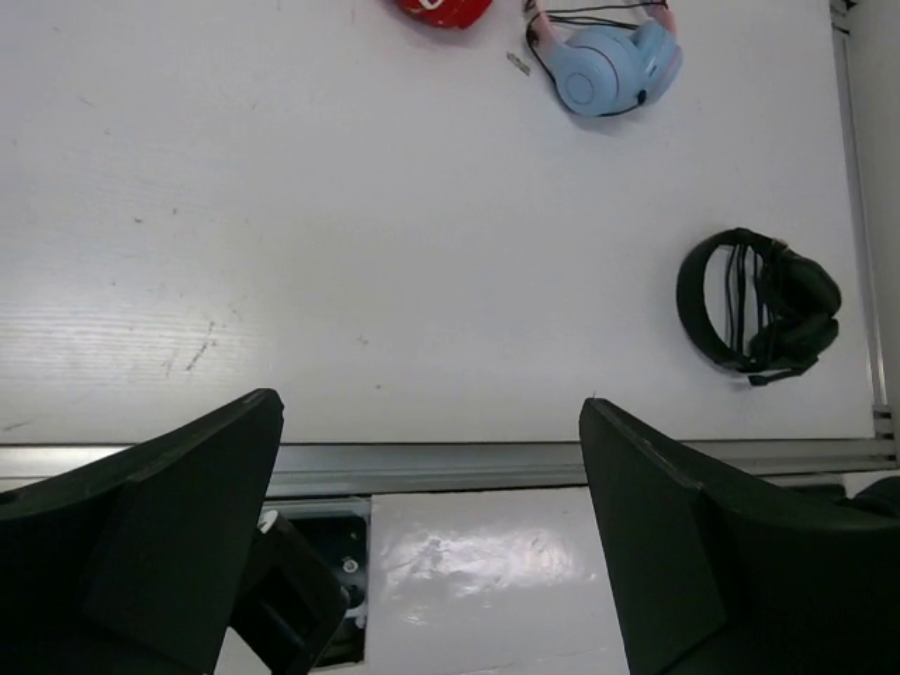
(1) Identify the one closer to the camera: the earcup at (661,52) or the black headphones at (798,298).
Solution: The earcup
(2) What distance is there between the earcup at (661,52) and the black headphones at (798,298)?
Solution: About 0.319 m
(3) Is the breadth of the black headphones at (798,298) smaller than 0.09 m? True or false?
Solution: False
